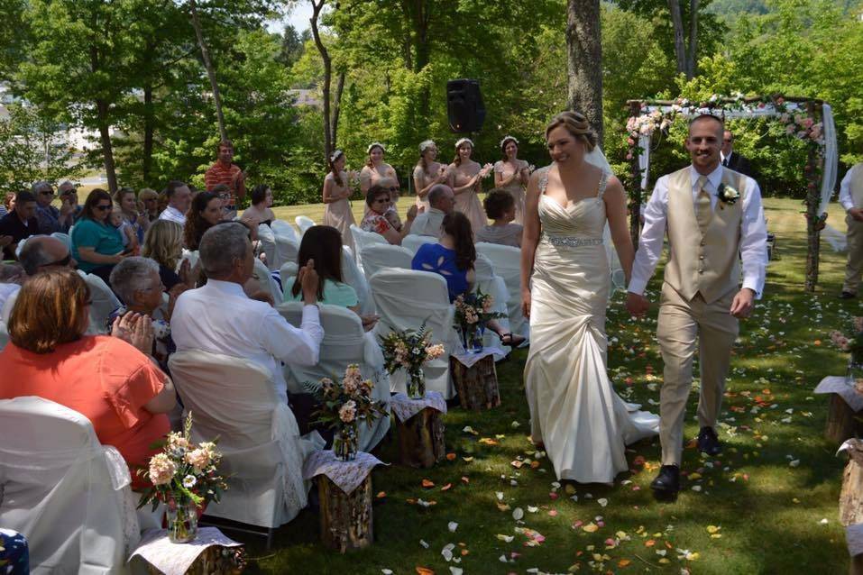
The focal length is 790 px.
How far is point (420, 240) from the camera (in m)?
8.188
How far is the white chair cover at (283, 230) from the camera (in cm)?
966.4
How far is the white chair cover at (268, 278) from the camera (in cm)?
621.5
